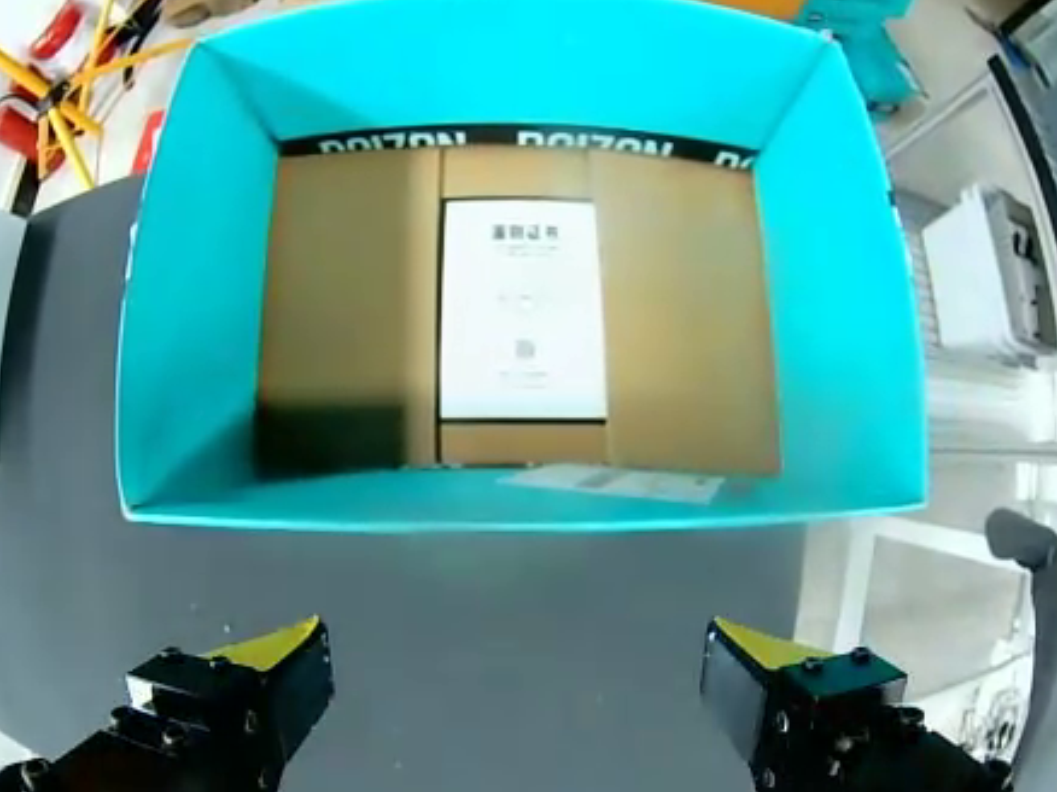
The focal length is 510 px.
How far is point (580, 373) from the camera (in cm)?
34.9
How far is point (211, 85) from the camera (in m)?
0.216
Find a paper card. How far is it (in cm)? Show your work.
Position in the image: (522, 315)
Edges: (440, 310), (602, 310)
Size in the image = 602 - 440 = 162 px
Physical size ≈ 11.4 cm
Distance = focal length × physical size / size in the image = 510 × 11.4 / 162 = 35.9 cm
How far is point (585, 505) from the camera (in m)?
0.223
